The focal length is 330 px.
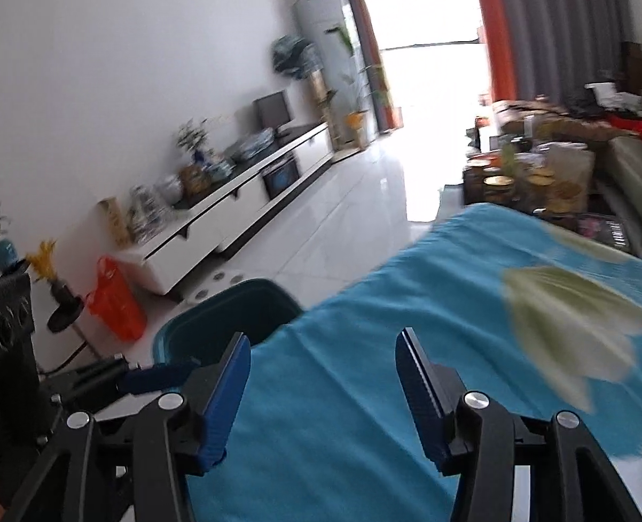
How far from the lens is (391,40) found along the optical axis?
121.78 inches

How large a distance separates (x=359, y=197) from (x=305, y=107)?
1402 mm

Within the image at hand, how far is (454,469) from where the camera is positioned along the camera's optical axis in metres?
0.061

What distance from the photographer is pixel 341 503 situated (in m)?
0.161

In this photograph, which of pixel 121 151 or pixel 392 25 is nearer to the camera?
pixel 121 151

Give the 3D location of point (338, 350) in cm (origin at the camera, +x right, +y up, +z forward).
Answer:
(1.5, -7.4, 26.5)

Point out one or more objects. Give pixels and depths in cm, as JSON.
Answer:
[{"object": "bin", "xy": [223, 311], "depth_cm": 46.3}, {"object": "orange bag", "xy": [116, 294], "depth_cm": 141.1}, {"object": "cluttered coffee table", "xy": [533, 182], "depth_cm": 80.4}, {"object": "white TV cabinet", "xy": [223, 220], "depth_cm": 188.4}]

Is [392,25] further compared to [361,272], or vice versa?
[392,25]

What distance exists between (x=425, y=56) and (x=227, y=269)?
3.171 m

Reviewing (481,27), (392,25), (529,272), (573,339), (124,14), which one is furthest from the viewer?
(392,25)

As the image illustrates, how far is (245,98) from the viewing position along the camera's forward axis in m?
2.374

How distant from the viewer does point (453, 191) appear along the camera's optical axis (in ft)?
3.960

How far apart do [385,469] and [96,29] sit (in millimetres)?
2277

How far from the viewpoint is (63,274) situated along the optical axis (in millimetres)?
1309

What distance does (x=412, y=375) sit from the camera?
0.095 metres

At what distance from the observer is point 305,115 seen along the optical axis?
3064 millimetres

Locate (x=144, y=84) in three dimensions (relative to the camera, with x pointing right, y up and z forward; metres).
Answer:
(-1.095, 1.090, 1.602)

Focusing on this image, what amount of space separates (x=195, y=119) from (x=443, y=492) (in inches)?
91.81
